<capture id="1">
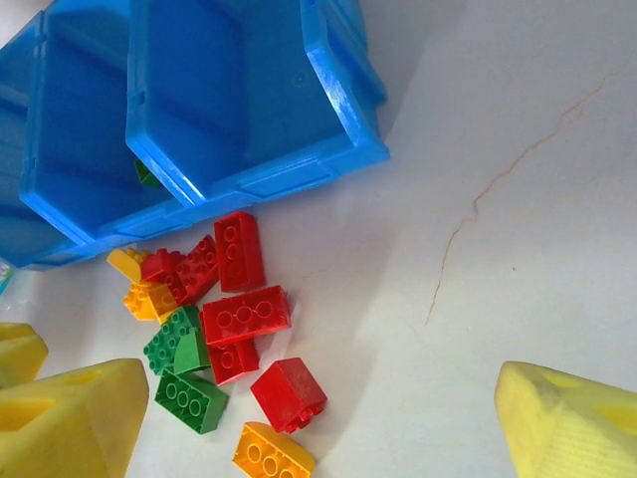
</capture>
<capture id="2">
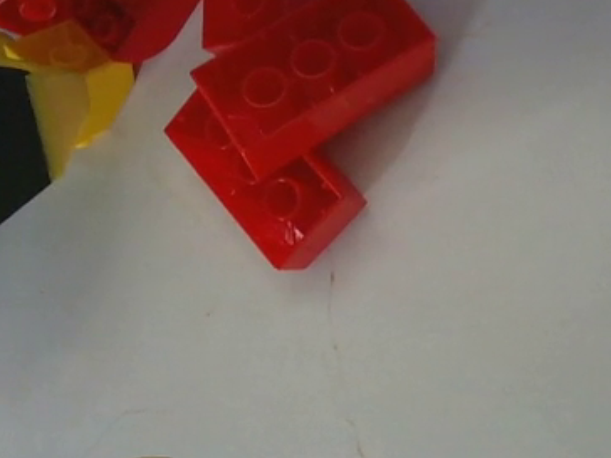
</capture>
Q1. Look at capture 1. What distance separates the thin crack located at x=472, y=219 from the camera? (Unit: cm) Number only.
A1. 25.7

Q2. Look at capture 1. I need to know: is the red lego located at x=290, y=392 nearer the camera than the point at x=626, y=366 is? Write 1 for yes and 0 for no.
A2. 0

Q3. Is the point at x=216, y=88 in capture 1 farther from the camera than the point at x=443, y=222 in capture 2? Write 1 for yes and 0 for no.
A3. 1

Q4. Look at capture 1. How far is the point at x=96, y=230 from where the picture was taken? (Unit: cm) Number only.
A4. 37.9

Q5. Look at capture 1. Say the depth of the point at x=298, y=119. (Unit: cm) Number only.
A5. 34.2

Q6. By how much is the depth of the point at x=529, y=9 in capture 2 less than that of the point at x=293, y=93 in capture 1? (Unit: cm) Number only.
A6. 15.9

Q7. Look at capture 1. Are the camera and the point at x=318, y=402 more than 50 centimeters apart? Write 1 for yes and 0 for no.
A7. 0

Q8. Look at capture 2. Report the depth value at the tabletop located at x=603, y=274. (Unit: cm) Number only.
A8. 17.8

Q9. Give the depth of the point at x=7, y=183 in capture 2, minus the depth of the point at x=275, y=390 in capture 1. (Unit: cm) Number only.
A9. -6.6

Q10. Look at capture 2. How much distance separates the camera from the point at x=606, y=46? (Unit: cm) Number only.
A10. 18.1

